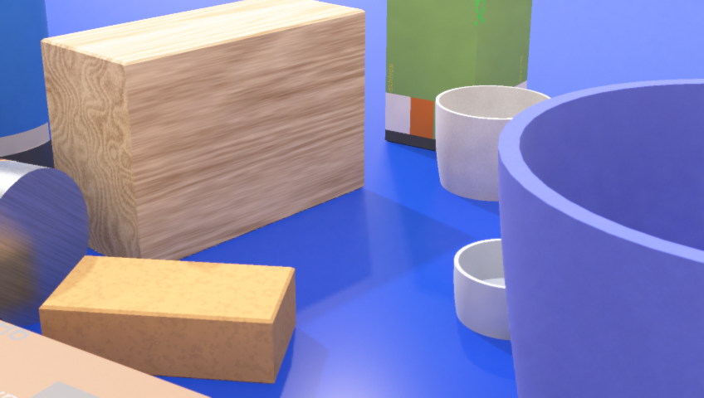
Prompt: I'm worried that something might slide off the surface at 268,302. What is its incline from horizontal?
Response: about 0°

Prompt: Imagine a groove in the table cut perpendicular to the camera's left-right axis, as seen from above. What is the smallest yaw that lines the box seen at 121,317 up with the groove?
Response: about 83°

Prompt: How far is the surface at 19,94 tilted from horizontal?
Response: about 90°

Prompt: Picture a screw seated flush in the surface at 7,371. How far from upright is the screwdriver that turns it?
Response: about 0°

